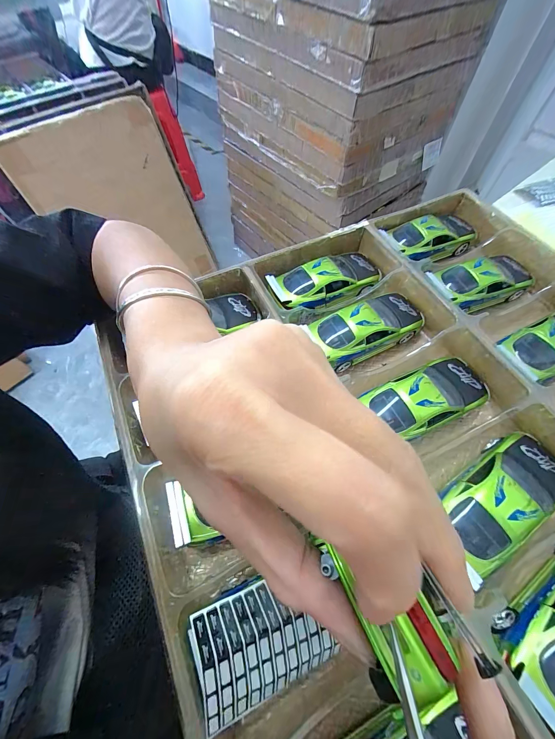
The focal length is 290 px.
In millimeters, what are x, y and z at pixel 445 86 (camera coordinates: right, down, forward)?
(418, -704, 722)

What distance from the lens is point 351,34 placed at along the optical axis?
21.12 inches

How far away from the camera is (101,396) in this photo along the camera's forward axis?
44.01 inches

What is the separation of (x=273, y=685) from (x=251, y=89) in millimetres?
1320

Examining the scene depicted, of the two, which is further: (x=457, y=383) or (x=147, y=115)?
(x=147, y=115)

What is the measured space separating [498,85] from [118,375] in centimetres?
127.0

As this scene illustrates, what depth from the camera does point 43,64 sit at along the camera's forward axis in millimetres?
1446

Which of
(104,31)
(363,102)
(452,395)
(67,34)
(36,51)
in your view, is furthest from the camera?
(36,51)

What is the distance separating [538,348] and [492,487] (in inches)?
5.93

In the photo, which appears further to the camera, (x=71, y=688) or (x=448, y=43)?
(x=448, y=43)

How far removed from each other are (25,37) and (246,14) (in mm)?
1515

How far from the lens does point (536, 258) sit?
0.320m

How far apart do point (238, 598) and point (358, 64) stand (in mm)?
860

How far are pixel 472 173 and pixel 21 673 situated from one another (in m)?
1.549

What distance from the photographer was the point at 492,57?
0.727 m

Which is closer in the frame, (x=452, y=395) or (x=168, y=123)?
(x=452, y=395)

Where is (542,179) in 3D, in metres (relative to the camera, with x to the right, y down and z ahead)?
(0.400, -0.286, 0.438)

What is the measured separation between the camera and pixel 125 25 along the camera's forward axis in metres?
1.076

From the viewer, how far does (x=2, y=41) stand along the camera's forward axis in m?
1.467

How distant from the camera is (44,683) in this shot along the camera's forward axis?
0.234 meters

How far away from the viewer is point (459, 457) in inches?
9.80

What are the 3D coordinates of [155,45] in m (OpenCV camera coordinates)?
(-0.511, -1.361, 1.219)

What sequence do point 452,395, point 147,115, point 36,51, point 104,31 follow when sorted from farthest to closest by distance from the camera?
point 36,51
point 104,31
point 147,115
point 452,395
